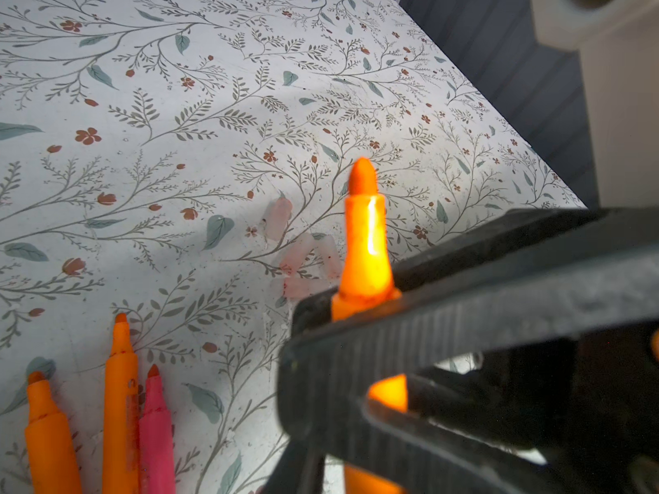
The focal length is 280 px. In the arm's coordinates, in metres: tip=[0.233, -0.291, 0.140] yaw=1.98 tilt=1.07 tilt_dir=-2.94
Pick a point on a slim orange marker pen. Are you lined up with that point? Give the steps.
Slim orange marker pen: pixel (49, 439)
Where the gripper would land if lowered vertically: (296, 418)
Error right in the image ≈ -0.123 m
Error up in the image ≈ -0.011 m
Image right, in the arm's axes = (cos(yaw), sin(yaw)) = (cos(1.98), sin(1.98)) = (-0.398, 0.917)
Image up, in the arm's axes = (-sin(yaw), cos(yaw)) = (-0.917, -0.398)
Move = error right × image right + error up × image up = -0.123 × (-0.398, 0.917) + (-0.011) × (-0.917, -0.398) = (0.059, -0.108) m
Target = tip + move = (0.233, -0.291) + (0.059, -0.108) = (0.292, -0.399) m
Distance to move = √(0.059² + (-0.108)²) = 0.123 m
Lined up (within 0.02 m)? 0.123 ≥ 0.02, so no
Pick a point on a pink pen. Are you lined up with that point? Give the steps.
Pink pen: pixel (156, 439)
Where the gripper would land if lowered vertically: (296, 418)
Error right in the image ≈ -0.077 m
Error up in the image ≈ -0.011 m
Image right, in the arm's axes = (cos(yaw), sin(yaw)) = (cos(1.98), sin(1.98)) = (-0.398, 0.917)
Image up, in the arm's axes = (-sin(yaw), cos(yaw)) = (-0.917, -0.398)
Move = error right × image right + error up × image up = -0.077 × (-0.398, 0.917) + (-0.011) × (-0.917, -0.398) = (0.041, -0.066) m
Target = tip + move = (0.233, -0.291) + (0.041, -0.066) = (0.274, -0.357) m
Distance to move = √(0.041² + (-0.066)²) = 0.078 m
Lined up (within 0.02 m)? 0.078 ≥ 0.02, so no
